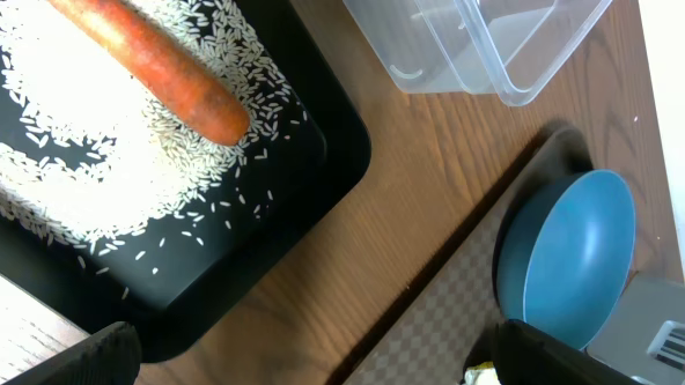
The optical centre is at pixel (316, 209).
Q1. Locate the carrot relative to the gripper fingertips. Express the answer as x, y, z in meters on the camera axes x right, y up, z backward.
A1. (-0.084, 0.112, -0.084)

